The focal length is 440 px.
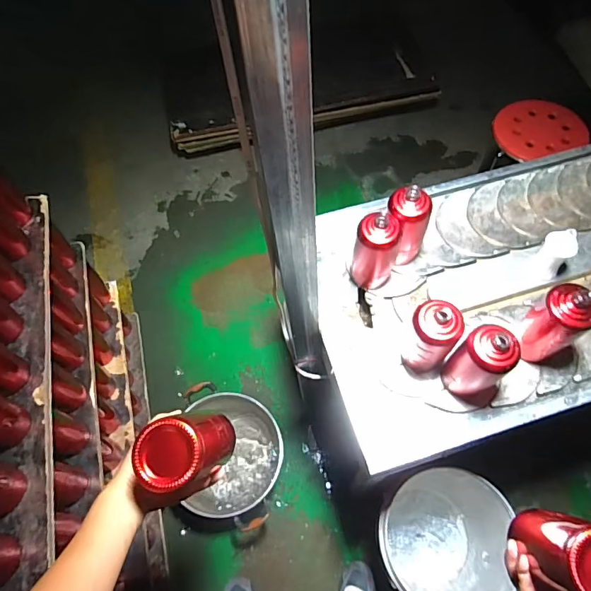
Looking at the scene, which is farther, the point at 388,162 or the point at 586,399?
the point at 388,162

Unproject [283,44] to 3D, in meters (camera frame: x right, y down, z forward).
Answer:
(-0.010, -0.200, 0.348)

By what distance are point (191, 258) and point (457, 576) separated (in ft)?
4.78

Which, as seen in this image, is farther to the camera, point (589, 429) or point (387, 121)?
point (387, 121)

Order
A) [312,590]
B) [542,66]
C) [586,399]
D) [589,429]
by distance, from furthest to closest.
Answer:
1. [542,66]
2. [589,429]
3. [312,590]
4. [586,399]

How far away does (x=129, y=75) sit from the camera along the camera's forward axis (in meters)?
2.10

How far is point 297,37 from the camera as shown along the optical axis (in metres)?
0.35

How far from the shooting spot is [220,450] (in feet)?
1.79

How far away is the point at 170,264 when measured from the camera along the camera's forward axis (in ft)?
6.06

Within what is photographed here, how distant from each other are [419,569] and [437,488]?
0.757 feet

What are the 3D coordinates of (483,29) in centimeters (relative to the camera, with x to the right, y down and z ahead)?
(86.3, -122.4, 200.8)

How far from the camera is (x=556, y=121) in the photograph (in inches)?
59.42

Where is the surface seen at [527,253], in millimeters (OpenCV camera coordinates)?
(490, -89, 925)

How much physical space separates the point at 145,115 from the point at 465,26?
5.236 feet

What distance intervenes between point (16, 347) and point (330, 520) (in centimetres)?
98.1

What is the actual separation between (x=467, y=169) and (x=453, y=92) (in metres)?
0.36

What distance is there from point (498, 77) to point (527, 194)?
1.24 m

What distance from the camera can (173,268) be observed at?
1841 mm

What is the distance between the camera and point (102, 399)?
121.0 centimetres

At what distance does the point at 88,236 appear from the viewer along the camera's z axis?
1.83 metres

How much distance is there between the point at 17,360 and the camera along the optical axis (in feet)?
2.70

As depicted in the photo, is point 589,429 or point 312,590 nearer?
point 312,590

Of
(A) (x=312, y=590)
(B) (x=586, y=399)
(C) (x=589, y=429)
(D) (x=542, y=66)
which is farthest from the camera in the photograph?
(D) (x=542, y=66)
